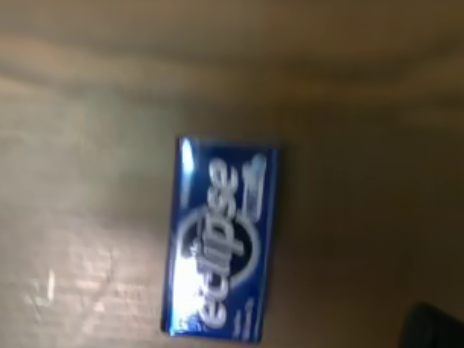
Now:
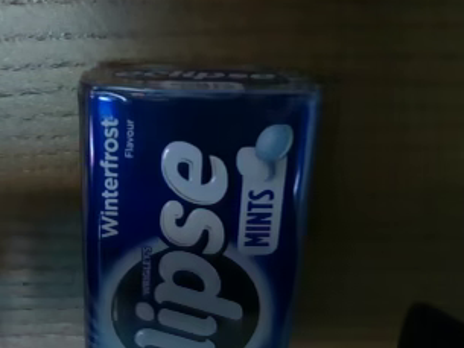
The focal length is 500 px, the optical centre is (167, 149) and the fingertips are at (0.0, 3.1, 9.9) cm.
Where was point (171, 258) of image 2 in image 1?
[211, 217]
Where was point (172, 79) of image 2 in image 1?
[216, 137]
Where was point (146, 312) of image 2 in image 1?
[198, 244]
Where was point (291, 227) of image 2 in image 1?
[266, 208]
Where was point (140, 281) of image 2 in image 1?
[196, 228]
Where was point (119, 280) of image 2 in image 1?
[186, 226]
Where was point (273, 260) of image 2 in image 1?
[258, 224]
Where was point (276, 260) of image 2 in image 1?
[259, 224]
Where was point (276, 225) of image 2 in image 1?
[259, 207]
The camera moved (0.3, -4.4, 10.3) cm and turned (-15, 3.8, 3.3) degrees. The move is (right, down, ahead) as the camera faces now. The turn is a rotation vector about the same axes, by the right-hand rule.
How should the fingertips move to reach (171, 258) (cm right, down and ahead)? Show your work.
Same point in image 1: (211, 217)
Lens distortion: small
With the camera's turn undone = (211, 217) rotated by (15, -3.8, -3.3) degrees = (178, 84)
Shift in y = 84 - 258 = -174 px
Pixels from centre = 84 - 149 = -65 px
Depth = (focal length × move down - pixels from centre × move ahead) / shift = (500 × (-4.4) - (-65) × 10.3) / (-174) = (-2200 - (-669.5)) / (-174) = -1530.5 / (-174) = 8.8 cm
Right of the camera = (x - centre x) × depth / focal length = (171 - 167) × 8.8 / 500 = 0.1 cm
Down from the camera = (y - centre y) × depth / focal length = (258 - 149) × 8.8 / 500 = 1.9 cm
From the fingertips = (right, down, depth) - fingertips = (0.1, 1.9, 8.8) - (0.0, 3.1, 9.9) = (0.1, -1.2, -1.1) cm
Between the fingers? maybe
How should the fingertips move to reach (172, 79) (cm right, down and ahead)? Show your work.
Same point in image 1: (216, 137)
Lens distortion: small
With the camera's turn undone = (216, 137) rotated by (15, -3.8, -3.3) degrees = (179, 0)
Shift in y = 0 - 79 = -79 px
Pixels from centre = 0 - 149 = -149 px
Depth = (focal length × move down - pixels from centre × move ahead) / shift = (500 × (-4.4) - (-149) × 10.3) / (-79) = (-2200 - (-1534.7)) / (-79) = -665.3 / (-79) = 8.4 cm
Right of the camera = (x - centre x) × depth / focal length = (172 - 167) × 8.4 / 500 = 0.1 cm
Down from the camera = (y - centre y) × depth / focal length = (79 - 149) × 8.4 / 500 = -1.2 cm
From the fingertips = (right, down, depth) - fingertips = (0.1, -1.2, 8.4) - (0.0, 3.1, 9.9) = (0.1, -4.3, -1.5) cm
Between the fingers? no
